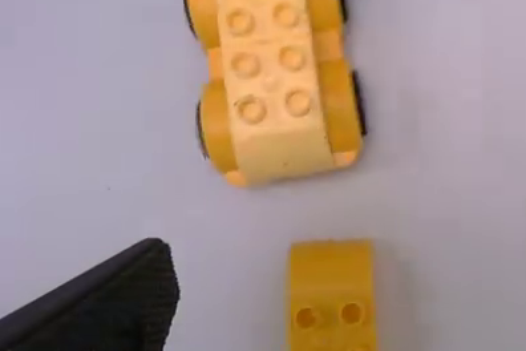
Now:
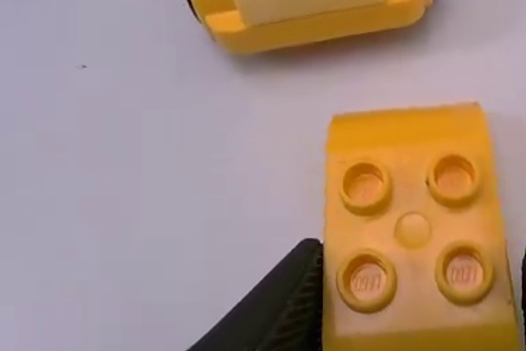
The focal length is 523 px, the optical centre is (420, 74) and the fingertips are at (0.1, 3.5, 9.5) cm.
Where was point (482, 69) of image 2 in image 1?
[391, 186]
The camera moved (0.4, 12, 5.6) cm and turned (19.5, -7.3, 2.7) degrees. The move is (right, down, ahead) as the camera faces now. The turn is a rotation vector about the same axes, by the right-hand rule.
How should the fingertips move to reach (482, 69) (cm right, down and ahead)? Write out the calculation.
Match in image 1: (391, 186)
Lens distortion: small
With the camera's turn undone = (391, 186) rotated by (-19.5, 7.3, -2.7) degrees = (470, 396)
Shift in y = 396 - 69 = 327 px
Pixels from centre = 396 - 74 = 322 px
Depth = (focal length × move down - pixels from centre × move ahead) / shift = (523 × 12 - 322 × 5.6) / 327 = (6276 - 1803.2) / 327 = 4472.8 / 327 = 13.7 cm
Right of the camera = (x - centre x) × depth / focal length = (482 - 420) × 13.7 / 523 = 1.6 cm
Down from the camera = (y - centre y) × depth / focal length = (69 - 74) × 13.7 / 523 = -0.1 cm
From the fingertips = (right, down, depth) - fingertips = (1.6, -0.1, 13.7) - (0.1, 3.5, 9.5) = (1.5, -3.6, 4.2) cm
Would the fingertips close on that exact spot? no
